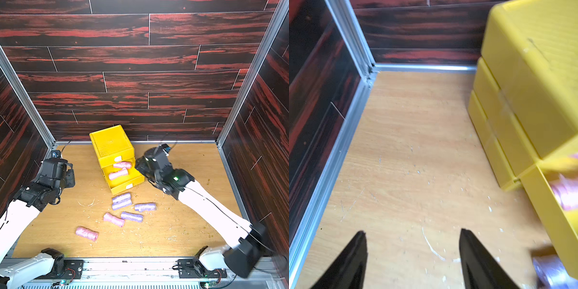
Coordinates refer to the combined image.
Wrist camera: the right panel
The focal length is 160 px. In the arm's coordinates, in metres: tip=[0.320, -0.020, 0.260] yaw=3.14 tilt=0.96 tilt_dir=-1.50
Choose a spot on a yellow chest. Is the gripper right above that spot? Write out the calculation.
Yellow chest: at (543, 82)
Where the gripper would land: (425, 238)
Error right in the image ≈ 0.142 m
Error up in the image ≈ 0.139 m
Image right, in the arm's axes = (cos(yaw), sin(yaw)) = (cos(3.14), sin(3.14)) = (-1.000, 0.002)
Image up, in the arm's axes = (-sin(yaw), cos(yaw)) = (-0.002, -1.000)
Move = error right · image right + error up · image up = 0.142 · (-1.000, 0.002) + 0.139 · (-0.002, -1.000) = (-0.142, -0.139) m
Goal = tip + move = (0.320, -0.020) + (-0.142, -0.139) = (0.178, -0.159) m
Distance to move = √((-0.142)² + (-0.139)²) = 0.199 m
Lined up (within 0.02 m)? 0.199 ≥ 0.02, so no
